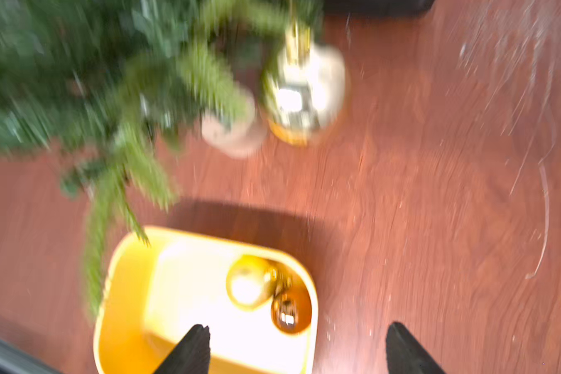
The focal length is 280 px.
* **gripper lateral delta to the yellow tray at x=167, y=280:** left by 17.6 centimetres
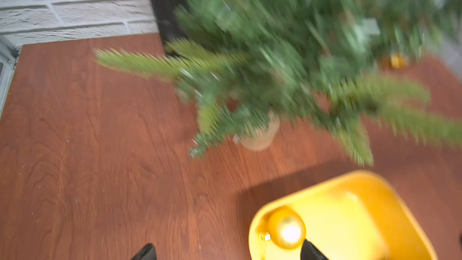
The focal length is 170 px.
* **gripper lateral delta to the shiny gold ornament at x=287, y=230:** right by 8.4 centimetres
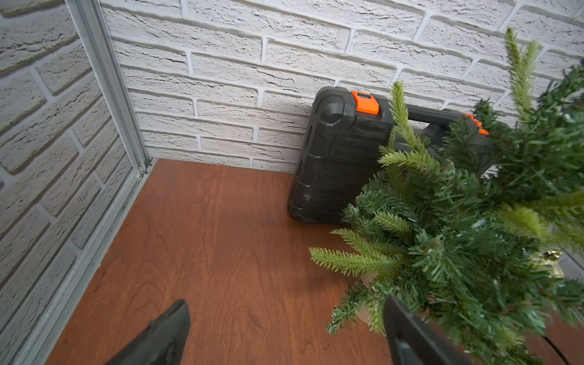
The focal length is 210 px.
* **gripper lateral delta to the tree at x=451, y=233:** right by 17.7 centimetres
